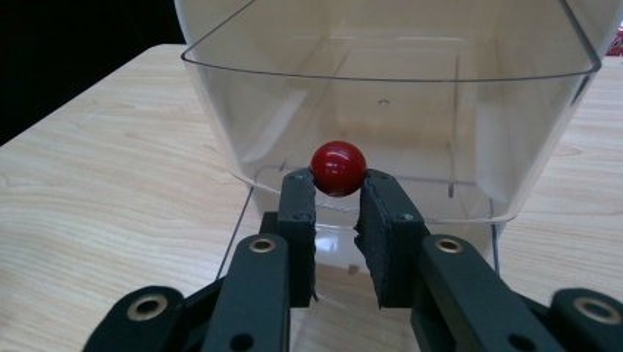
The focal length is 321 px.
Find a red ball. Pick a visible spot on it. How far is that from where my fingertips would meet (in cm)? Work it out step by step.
Where the fingertips would meet: pixel (336, 194), depth ≈ 11.2 cm
Red ball: pixel (338, 169), depth ≈ 10.3 cm
Forward = object depth - fingertip depth = 10.3 - 11.2 = -0.9 cm
Right of the fingertips ≈ 0.0 cm
Down from the fingertips ≈ -0.9 cm
Straight-line distance = sqrt(forward^2 + right^2 + down^2) = sqrt((-0.9)^2 + 0.0^2 + (-0.9)^2) = 1.3 cm
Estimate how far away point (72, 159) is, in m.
0.364
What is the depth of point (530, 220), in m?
0.233
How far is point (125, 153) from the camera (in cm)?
35.9
